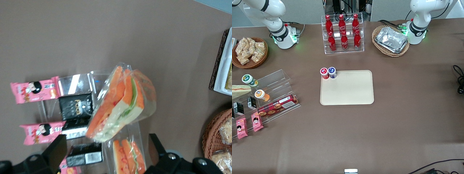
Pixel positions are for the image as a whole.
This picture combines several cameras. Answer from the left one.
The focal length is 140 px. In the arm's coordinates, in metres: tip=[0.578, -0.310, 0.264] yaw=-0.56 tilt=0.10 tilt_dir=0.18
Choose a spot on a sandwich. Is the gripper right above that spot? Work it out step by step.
Sandwich: pixel (121, 105)
Spot straight below the gripper: (108, 121)
Gap right in the picture ≈ 0.017 m
Gap up in the picture ≈ 0.029 m
Picture right, in the arm's axes = (cos(yaw), sin(yaw)) = (cos(-0.56), sin(-0.56)) = (0.847, -0.531)
Picture up, in the arm's axes = (-sin(yaw), cos(yaw)) = (0.531, 0.847)
Move = gap right · picture right + gap up · picture up = 0.017 · (0.847, -0.531) + 0.029 · (0.531, 0.847) = (0.030, 0.016) m
Goal = tip + move = (0.578, -0.310) + (0.030, 0.016) = (0.608, -0.294) m
Distance to move = √(0.030² + 0.016²) = 0.034 m
Lined up (within 0.02 m)? 0.034 ≥ 0.02, so no
